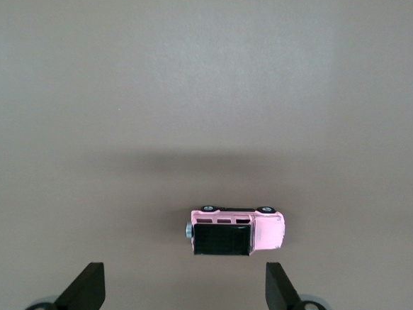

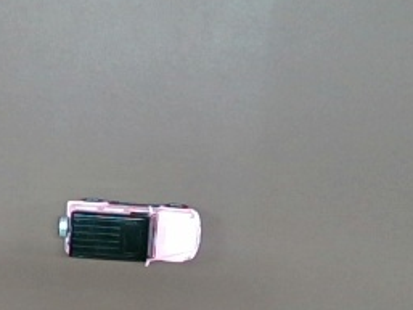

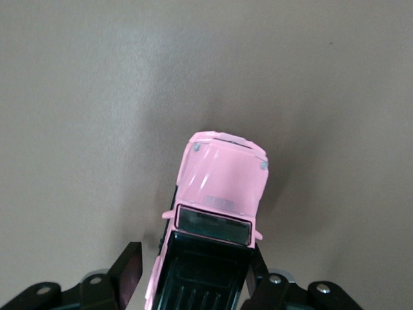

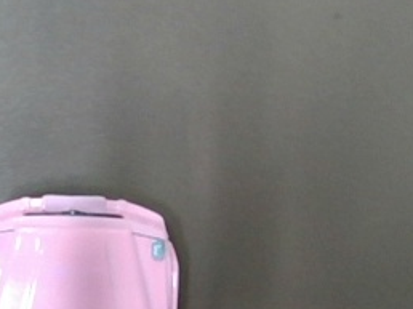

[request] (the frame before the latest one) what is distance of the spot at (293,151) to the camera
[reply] About 16 cm from the camera.
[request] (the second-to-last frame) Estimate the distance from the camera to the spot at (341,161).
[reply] About 17 cm.
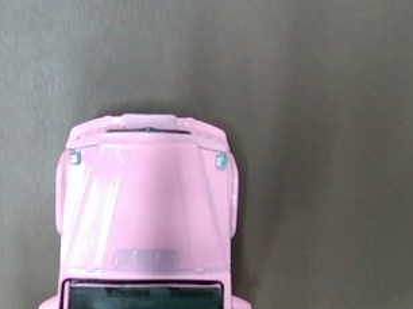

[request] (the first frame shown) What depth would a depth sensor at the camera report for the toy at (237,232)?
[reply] The camera is 33 cm from the toy at (237,232).
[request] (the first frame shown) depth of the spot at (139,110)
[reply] Estimated at 35 cm.
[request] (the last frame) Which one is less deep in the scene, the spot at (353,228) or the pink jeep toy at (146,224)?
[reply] The pink jeep toy at (146,224), it seems.
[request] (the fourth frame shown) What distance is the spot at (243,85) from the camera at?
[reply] About 17 cm.
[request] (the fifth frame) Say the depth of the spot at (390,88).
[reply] It's 16 cm away.
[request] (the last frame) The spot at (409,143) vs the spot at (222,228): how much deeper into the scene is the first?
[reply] Around 3 cm deeper.
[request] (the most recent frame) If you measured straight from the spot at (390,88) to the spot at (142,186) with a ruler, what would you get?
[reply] The distance is about 8 cm.
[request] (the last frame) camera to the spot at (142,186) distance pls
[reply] Roughly 13 cm from the viewpoint.
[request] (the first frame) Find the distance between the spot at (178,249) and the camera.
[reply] Close to 39 cm.
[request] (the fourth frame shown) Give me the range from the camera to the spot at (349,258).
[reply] The spot at (349,258) sits about 17 cm away.
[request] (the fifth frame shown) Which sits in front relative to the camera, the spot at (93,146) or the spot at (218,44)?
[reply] The spot at (93,146) is in front.
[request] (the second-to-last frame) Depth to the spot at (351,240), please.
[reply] That's 17 cm.
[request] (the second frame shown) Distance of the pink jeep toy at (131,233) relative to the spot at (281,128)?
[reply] About 17 cm, straight-line.
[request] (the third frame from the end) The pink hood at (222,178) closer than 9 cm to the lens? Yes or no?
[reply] No.
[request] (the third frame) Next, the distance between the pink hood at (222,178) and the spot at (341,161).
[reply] 9 cm
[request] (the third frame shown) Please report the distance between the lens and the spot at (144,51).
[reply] Estimated at 15 cm.
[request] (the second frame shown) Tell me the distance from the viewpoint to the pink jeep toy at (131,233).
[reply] Close to 56 cm.
